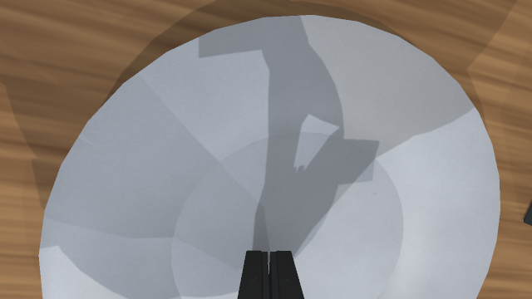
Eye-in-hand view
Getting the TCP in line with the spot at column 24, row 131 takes 0.077 m to the left and 0.051 m up.
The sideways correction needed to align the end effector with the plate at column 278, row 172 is 0.004 m to the right.
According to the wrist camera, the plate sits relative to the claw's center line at 0.031 m up.
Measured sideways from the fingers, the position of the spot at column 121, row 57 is 0.046 m to the left.
